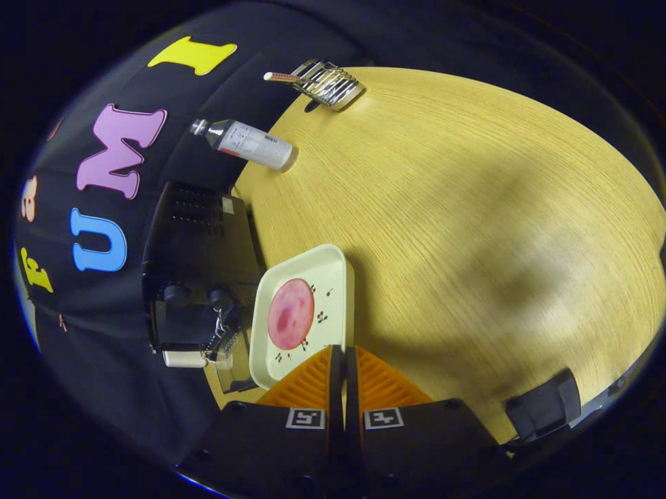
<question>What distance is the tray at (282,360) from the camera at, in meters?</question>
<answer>approximately 0.206 m</answer>
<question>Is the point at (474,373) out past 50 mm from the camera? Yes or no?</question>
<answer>yes</answer>
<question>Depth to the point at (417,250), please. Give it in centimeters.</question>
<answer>approximately 17.8 cm</answer>
